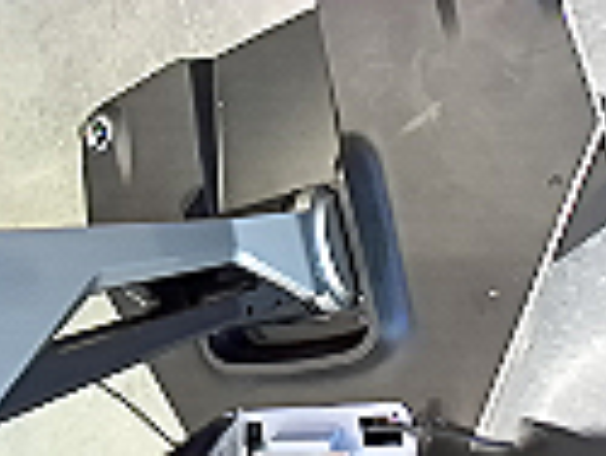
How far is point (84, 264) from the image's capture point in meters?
0.21

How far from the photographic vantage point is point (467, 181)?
394 mm

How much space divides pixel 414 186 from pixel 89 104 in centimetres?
89.1

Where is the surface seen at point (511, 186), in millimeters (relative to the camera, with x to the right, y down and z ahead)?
(182, -36, 376)

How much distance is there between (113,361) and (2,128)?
4.004 feet

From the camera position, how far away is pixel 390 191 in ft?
1.40

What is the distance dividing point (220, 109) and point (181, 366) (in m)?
0.34

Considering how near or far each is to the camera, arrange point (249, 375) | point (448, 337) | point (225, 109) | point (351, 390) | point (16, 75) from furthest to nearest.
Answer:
point (16, 75) > point (225, 109) > point (249, 375) > point (351, 390) > point (448, 337)

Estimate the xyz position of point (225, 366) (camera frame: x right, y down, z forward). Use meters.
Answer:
(-0.084, 0.151, 0.481)

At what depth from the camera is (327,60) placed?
1.574 ft

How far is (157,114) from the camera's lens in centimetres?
60.5

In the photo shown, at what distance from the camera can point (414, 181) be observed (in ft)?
1.36

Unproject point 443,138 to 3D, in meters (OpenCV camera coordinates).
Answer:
(0.133, -0.085, 0.409)

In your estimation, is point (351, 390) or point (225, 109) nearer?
point (351, 390)

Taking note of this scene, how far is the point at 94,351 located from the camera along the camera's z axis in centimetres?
21.1

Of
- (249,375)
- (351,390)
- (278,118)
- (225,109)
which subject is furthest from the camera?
(225,109)

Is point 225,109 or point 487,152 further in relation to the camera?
point 225,109

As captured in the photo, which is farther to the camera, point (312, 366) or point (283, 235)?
point (312, 366)

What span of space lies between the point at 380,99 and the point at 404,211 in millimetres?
119

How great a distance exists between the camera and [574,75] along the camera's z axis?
1.184 ft

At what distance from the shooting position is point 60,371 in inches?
7.69

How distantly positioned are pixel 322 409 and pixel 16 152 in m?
1.10

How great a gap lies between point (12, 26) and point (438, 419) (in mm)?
1322
